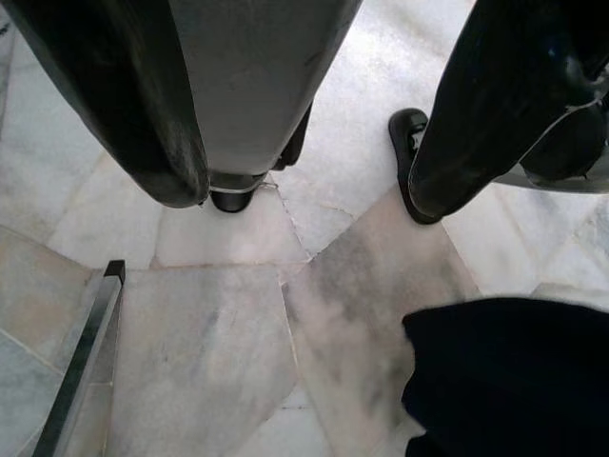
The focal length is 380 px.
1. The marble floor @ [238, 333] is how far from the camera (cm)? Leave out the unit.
58.2
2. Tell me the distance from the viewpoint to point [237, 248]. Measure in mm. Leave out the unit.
589
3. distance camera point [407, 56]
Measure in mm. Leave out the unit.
643
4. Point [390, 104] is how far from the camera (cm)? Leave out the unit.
63.8
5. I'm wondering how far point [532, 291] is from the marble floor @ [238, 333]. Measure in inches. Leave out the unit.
20.0
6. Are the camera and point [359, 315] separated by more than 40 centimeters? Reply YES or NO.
YES
